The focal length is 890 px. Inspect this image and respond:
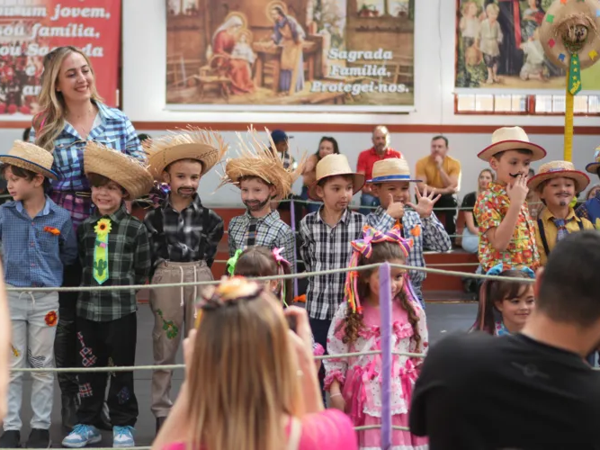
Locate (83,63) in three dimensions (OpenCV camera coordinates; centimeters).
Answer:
(-106, -79, 434)

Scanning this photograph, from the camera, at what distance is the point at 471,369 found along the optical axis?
1.74m

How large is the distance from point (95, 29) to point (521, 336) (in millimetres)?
8426

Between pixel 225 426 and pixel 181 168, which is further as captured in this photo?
pixel 181 168

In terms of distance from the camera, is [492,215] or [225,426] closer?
[225,426]

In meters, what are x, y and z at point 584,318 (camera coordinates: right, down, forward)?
(0.56, 0.18, 1.78)

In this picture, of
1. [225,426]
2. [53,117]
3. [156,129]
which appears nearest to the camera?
[225,426]

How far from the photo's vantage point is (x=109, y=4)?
947 cm

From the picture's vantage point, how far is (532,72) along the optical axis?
31.9ft

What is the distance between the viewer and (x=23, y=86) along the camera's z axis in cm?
943

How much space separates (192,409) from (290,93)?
806 centimetres

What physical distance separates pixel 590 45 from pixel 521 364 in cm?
476

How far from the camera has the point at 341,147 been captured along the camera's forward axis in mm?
9692

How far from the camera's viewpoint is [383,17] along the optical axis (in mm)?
9679

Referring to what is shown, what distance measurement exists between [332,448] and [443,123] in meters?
8.37

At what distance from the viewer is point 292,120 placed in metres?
9.67

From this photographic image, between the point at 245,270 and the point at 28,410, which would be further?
the point at 28,410

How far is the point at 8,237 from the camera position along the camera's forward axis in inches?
163

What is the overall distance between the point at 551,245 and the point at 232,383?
316cm

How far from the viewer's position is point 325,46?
9.63m

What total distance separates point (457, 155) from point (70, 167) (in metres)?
6.33

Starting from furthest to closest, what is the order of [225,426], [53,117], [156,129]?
[156,129]
[53,117]
[225,426]

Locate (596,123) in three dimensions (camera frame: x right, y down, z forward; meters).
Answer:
(3.31, -1.13, 10.01)
